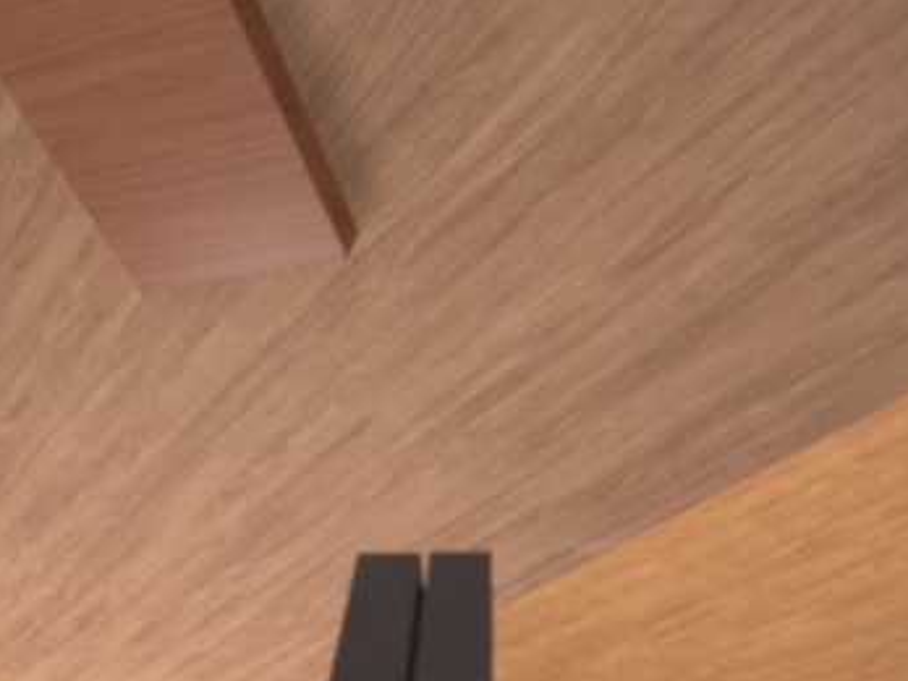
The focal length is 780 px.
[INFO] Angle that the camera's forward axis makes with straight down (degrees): 41
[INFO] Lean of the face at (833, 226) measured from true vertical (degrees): 90
